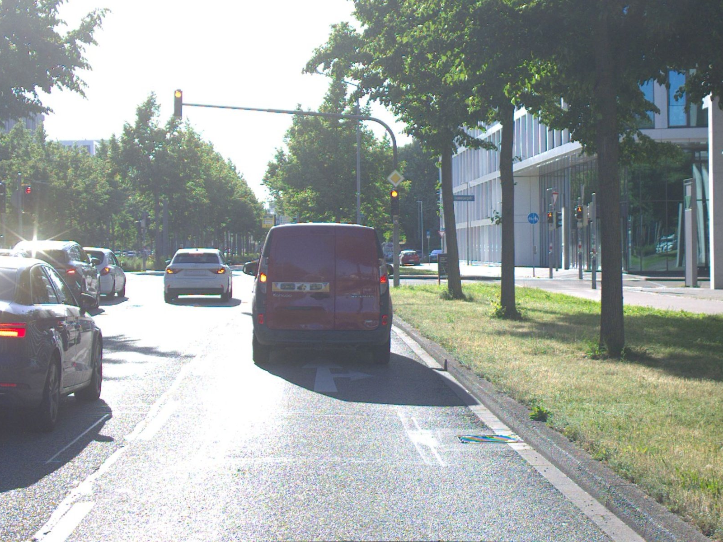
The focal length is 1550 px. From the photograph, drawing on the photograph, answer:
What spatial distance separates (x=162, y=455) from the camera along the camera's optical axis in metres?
10.7

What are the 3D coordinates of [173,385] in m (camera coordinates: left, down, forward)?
(1.90, 1.15, 15.67)

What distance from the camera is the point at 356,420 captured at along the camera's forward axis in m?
12.9

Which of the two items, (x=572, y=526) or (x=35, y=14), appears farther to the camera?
(x=35, y=14)

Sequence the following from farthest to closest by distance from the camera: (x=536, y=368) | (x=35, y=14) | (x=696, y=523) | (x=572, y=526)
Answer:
(x=35, y=14) > (x=536, y=368) > (x=572, y=526) > (x=696, y=523)

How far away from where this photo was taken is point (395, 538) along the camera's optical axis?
7.81 metres

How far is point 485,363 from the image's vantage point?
56.0 ft

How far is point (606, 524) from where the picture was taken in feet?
27.3

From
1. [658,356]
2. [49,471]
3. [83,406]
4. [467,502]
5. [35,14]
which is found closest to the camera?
[467,502]

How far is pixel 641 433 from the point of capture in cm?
1098

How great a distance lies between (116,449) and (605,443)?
3.43 m

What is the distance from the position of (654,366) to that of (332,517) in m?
9.27

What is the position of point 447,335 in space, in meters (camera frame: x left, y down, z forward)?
(-1.25, 0.93, 22.47)

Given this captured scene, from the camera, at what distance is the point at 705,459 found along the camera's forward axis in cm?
948

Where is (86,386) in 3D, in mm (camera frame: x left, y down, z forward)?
(2460, 1029, 13898)

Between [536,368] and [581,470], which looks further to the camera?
[536,368]

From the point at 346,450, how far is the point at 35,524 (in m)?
3.36

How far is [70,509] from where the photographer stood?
8.49 metres

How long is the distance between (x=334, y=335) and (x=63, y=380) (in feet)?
22.7

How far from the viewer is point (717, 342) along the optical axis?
2102 centimetres

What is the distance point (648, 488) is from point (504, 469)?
5.84 ft

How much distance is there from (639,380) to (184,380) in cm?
473
